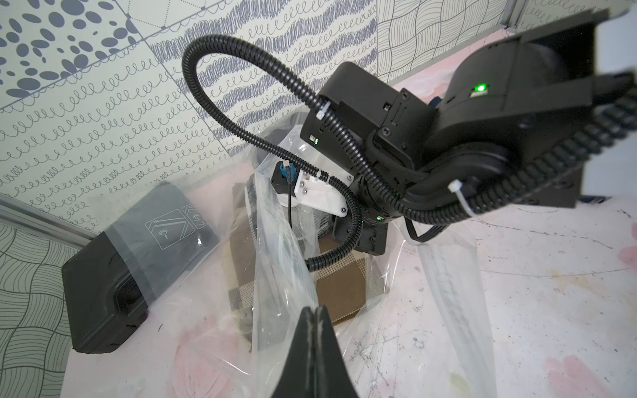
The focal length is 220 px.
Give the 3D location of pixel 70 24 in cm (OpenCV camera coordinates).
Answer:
(-34.0, -22.2, 31.0)

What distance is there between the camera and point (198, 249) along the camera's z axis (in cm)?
41.0

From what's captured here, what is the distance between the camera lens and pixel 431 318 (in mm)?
288

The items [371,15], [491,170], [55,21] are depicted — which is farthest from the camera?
[371,15]

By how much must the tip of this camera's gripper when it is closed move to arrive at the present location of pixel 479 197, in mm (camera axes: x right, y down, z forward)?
(86, -49, 21)

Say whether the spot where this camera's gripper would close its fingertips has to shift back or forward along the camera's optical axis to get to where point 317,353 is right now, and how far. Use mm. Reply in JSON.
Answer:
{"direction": "back", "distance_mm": 25}

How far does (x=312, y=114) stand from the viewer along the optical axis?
16.7 cm

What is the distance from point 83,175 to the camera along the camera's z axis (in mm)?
451

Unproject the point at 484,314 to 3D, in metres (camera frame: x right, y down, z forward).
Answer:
(0.212, 0.141, 0.277)

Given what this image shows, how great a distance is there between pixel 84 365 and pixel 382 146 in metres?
0.57

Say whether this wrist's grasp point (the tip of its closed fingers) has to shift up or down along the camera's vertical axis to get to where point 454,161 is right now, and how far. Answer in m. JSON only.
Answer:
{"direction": "up", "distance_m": 0.066}

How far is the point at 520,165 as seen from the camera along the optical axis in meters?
0.10

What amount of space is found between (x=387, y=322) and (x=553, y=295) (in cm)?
20.0

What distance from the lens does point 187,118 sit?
0.46 meters

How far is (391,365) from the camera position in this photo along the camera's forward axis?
0.899 ft

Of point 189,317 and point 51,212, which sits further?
point 51,212

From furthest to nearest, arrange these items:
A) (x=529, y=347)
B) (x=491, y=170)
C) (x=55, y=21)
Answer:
1. (x=55, y=21)
2. (x=529, y=347)
3. (x=491, y=170)

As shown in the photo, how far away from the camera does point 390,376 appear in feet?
0.88

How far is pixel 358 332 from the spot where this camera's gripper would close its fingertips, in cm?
24.7

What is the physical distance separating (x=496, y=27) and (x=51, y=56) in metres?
0.93

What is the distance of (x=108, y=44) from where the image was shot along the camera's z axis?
1.112 feet

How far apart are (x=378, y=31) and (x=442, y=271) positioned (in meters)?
0.47

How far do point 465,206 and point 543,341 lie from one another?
0.27 meters

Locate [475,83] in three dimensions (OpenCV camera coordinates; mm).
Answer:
(86, -55, 119)

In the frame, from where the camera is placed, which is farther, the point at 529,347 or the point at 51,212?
the point at 51,212

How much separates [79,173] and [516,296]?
0.76 meters

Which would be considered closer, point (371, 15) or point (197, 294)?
point (197, 294)
